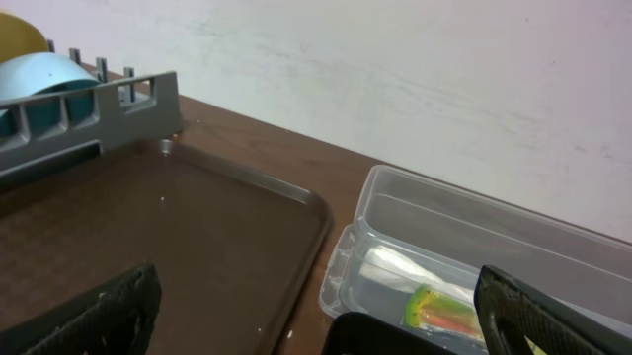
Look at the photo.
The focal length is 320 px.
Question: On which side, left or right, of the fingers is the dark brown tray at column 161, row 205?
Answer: Pretty sure it's left.

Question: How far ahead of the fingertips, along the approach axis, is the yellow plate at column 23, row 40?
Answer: 28.9 cm more.

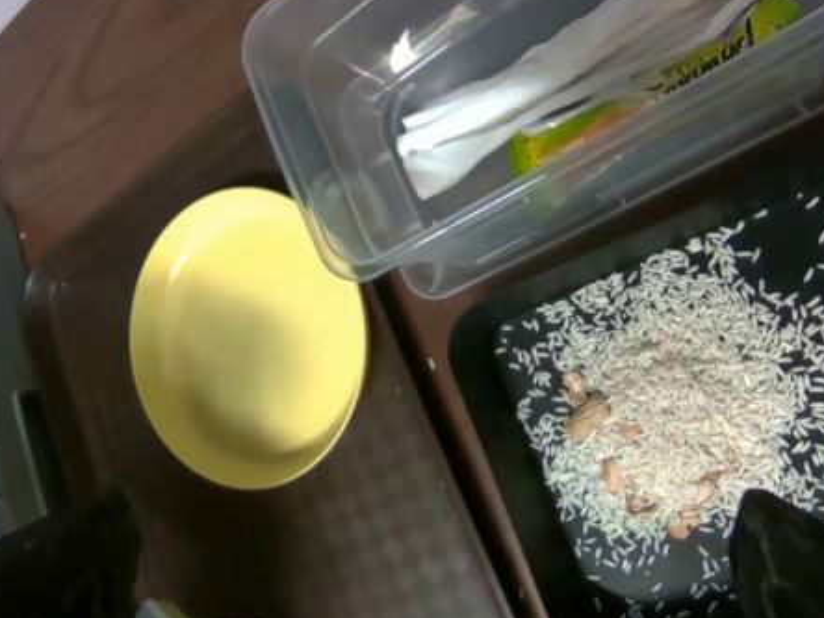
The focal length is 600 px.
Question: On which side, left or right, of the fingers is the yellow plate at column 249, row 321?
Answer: Pretty sure it's left.

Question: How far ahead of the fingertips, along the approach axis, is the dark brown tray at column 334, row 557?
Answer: 19.9 cm more.

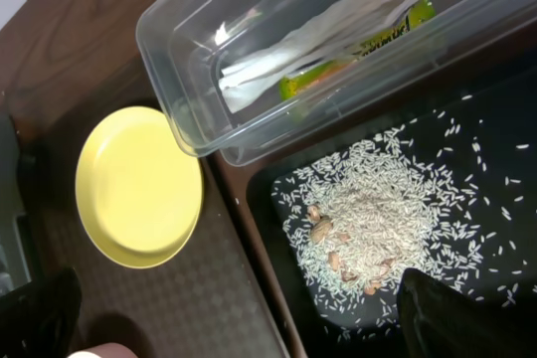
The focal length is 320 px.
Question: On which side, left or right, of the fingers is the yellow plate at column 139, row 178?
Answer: Pretty sure it's left.

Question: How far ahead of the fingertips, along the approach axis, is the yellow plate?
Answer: 27.8 cm more.

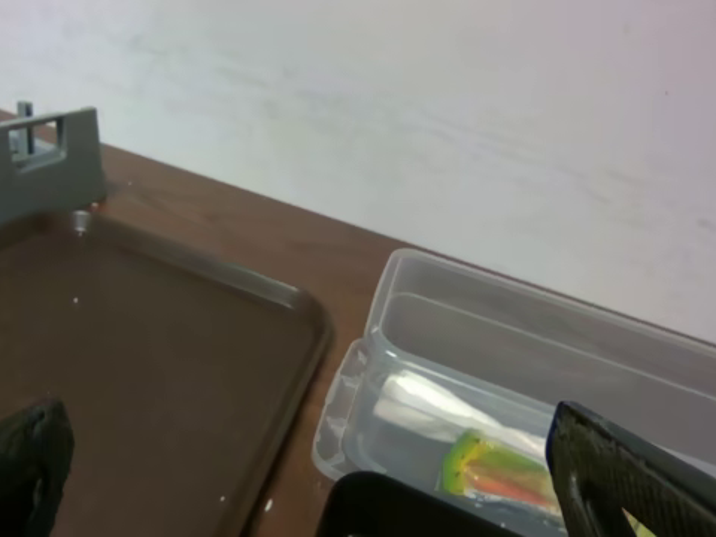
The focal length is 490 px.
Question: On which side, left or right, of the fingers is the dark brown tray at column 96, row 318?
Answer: Pretty sure it's left.

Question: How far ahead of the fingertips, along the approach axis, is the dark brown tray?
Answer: 24.0 cm more.

